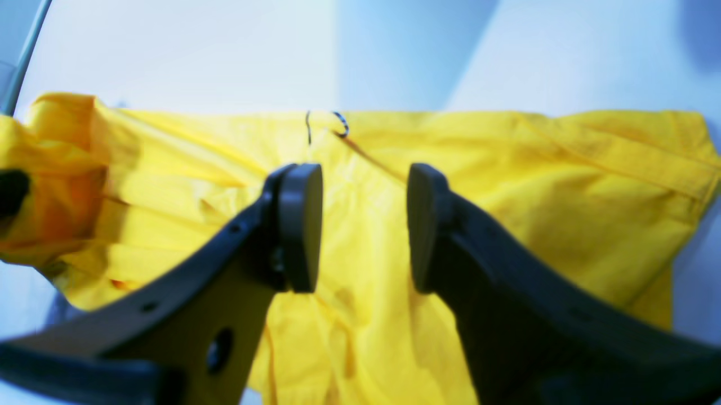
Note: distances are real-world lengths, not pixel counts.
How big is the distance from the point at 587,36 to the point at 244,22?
0.252 metres

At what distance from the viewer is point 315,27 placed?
0.770 ft

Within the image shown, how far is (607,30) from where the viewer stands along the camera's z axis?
164mm

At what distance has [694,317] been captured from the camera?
131mm

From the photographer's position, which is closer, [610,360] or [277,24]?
[610,360]

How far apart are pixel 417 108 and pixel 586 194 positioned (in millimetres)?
104

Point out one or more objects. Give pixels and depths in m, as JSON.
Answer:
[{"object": "fabric", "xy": [507, 186], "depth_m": 0.159}]

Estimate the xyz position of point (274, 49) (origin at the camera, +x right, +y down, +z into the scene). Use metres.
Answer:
(-0.069, -0.123, 0.247)

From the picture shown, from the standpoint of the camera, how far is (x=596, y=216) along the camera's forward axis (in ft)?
0.463

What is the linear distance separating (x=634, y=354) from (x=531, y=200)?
11.5 centimetres

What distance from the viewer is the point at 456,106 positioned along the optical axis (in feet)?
0.613

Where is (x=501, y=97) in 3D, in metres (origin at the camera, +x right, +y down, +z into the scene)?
(0.081, -0.061, 0.178)

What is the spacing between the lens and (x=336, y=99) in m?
0.219

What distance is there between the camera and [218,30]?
0.896ft

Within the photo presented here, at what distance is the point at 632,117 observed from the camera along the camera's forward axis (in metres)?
0.146

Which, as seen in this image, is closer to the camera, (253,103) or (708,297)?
(708,297)

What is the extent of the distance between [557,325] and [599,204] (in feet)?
0.402

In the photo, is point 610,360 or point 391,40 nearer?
point 610,360
